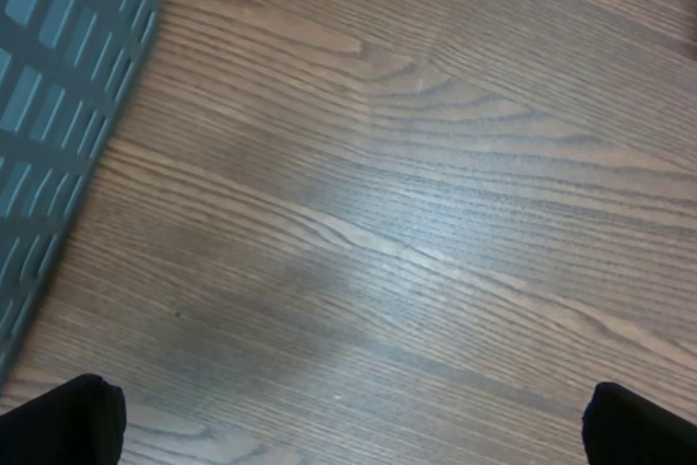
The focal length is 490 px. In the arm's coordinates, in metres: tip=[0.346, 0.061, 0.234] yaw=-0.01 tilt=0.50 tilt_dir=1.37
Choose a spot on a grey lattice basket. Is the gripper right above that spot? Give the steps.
Grey lattice basket: pixel (8, 39)
Spot straight below the gripper: (312, 292)
Offset right in the picture ≈ -0.110 m
Offset up in the picture ≈ 0.101 m
Picture right, in the arm's axes = (cos(yaw), sin(yaw)) = (cos(-0.01), sin(-0.01)) = (1.000, -0.010)
Picture up, in the arm's axes = (-sin(yaw), cos(yaw)) = (0.010, 1.000)
Move = offset right × picture right + offset up × picture up = -0.110 × (1.000, -0.010) + 0.101 × (0.010, 1.000) = (-0.109, 0.102) m
New position = tip + move = (0.346, 0.061) + (-0.109, 0.102) = (0.237, 0.163) m
Distance to move = √((-0.109)² + 0.102²) = 0.149 m
Lined up (within 0.02 m)? 0.149 ≥ 0.02, so no
